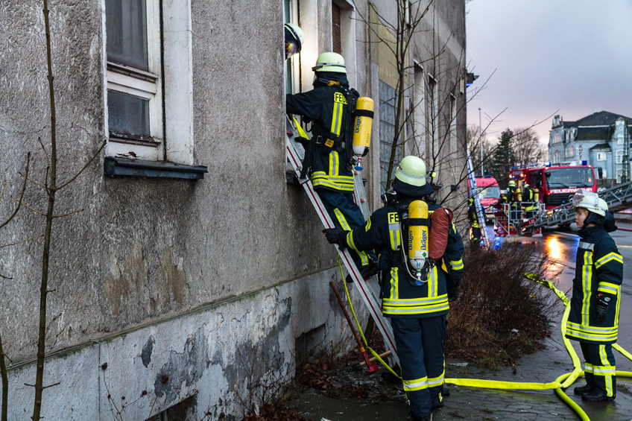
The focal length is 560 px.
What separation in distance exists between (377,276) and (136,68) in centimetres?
302

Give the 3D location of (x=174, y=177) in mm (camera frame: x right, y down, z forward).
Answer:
(-853, -197, 3354)

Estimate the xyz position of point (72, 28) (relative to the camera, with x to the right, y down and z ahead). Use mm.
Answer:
(-1157, -864, 2652)

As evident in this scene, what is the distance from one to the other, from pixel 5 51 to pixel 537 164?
96.6 feet

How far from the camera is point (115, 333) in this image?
9.45ft

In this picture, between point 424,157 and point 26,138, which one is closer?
point 26,138

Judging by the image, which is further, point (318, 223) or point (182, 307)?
point (318, 223)

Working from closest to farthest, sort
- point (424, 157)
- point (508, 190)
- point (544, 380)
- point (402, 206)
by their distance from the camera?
1. point (402, 206)
2. point (544, 380)
3. point (424, 157)
4. point (508, 190)

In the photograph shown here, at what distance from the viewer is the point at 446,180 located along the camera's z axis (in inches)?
510

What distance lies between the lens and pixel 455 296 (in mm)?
4754

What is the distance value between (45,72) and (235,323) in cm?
212

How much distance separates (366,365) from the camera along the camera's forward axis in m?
5.45

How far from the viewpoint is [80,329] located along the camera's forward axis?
2.66 m

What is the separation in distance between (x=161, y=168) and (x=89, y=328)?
962 millimetres

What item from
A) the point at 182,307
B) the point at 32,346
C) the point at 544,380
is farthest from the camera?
the point at 544,380

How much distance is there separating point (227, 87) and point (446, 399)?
3134 millimetres

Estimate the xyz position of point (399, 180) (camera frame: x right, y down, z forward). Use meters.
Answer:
(0.67, -0.24, 4.43)

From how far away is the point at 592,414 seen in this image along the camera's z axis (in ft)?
14.8

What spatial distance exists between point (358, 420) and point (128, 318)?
80.9 inches

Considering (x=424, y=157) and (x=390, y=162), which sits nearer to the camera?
(x=390, y=162)

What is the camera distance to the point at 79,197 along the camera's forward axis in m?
2.67

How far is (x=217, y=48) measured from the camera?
3904 mm

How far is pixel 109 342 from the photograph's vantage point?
2.79 meters
